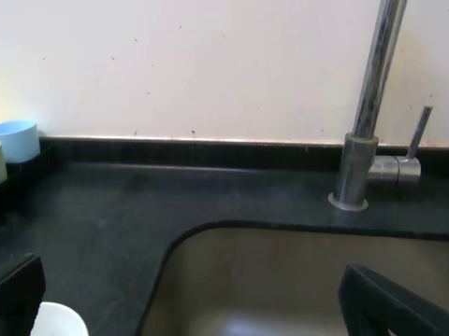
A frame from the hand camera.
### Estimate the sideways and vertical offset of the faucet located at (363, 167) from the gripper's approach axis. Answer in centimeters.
20.6 centimeters right, 10.1 centimeters down.

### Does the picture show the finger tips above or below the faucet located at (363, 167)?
Below.

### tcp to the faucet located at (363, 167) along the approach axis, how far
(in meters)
0.274 meters.

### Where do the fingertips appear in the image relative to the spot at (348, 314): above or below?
Above.

